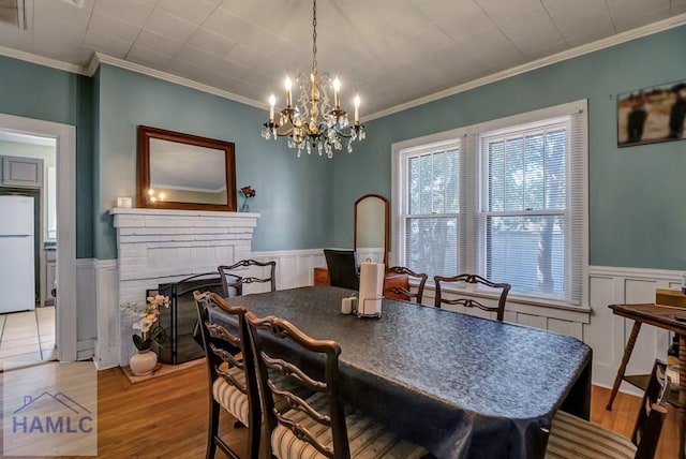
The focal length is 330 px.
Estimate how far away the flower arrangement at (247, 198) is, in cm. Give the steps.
Endpoints: (247, 185), (248, 212)
Real size ≈ 31.4 cm
Size in the image = √((248 − 247)² + (212 − 185)²) = 27 px
Depth = focal length × real size / size in the image = 330 × 31.4 / 27 = 383.8 cm
